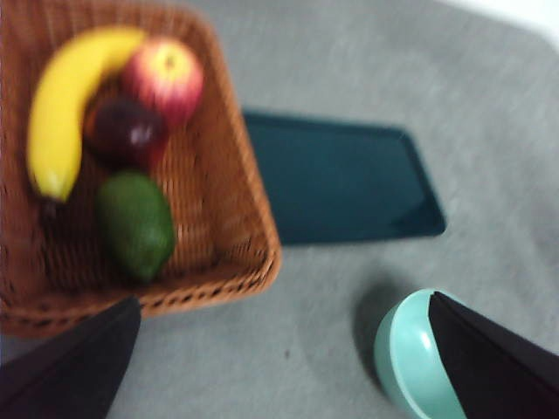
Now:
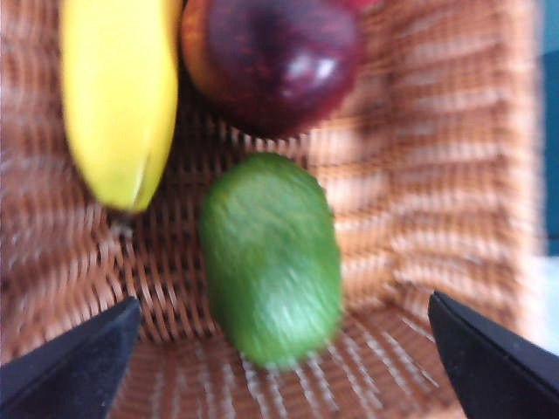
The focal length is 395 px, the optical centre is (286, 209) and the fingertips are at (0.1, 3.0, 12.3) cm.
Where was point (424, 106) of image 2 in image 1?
[210, 163]
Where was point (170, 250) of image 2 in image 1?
[76, 240]
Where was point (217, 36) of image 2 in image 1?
[99, 121]
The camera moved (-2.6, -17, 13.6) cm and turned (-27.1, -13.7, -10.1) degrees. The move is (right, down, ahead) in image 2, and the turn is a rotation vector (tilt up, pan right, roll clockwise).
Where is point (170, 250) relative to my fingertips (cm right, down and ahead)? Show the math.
In image 1: (76, 240)
Lens distortion: small
Corrected for the turn = (76, 240) rotated by (27.1, 13.7, 10.1) degrees = (187, 20)
Shift in y = 20 - 250 = -230 px
Pixels from centre = 20 - 209 = -189 px
Depth = (focal length · move down - pixels from centre · move ahead) / shift = (395 · (-17) - (-189) · 13.6) / (-230) = (-6715 - (-2570.4)) / (-230) = -4144.6 / (-230) = 18.0 cm
Right of the camera = (x - centre x) · depth / focal length = (170 - 286) · 18.0 / 395 = -5.3 cm
Down from the camera = (y - centre y) · depth / focal length = (250 - 209) · 18.0 / 395 = 1.9 cm
From the fingertips = (right, down, depth) - fingertips = (-5.3, 1.9, 18.0) - (0.1, 3.0, 12.3) = (-5.4, -1.1, 5.7) cm
Would closing now pinch that exact spot? no
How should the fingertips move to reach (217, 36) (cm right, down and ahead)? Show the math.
In image 1: (99, 121)
Lens distortion: small
Corrected for the turn = (99, 121) rotated by (27.1, 13.7, 10.1) degrees = (211, -131)
Shift in y = -131 - 36 = -167 px
Pixels from centre = -131 - 209 = -340 px
Depth = (focal length · move down - pixels from centre · move ahead) / shift = (395 · (-17) - (-340) · 13.6) / (-167) = (-6715 - (-4624)) / (-167) = -2091 / (-167) = 12.5 cm
Right of the camera = (x - centre x) · depth / focal length = (217 - 286) · 12.5 / 395 = -2.2 cm
Down from the camera = (y - centre y) · depth / focal length = (36 - 209) · 12.5 / 395 = -5.5 cm
From the fingertips = (right, down, depth) - fingertips = (-2.2, -5.5, 12.5) - (0.1, 3.0, 12.3) = (-2.3, -8.5, 0.2) cm
Would closing now pinch that exact spot? no
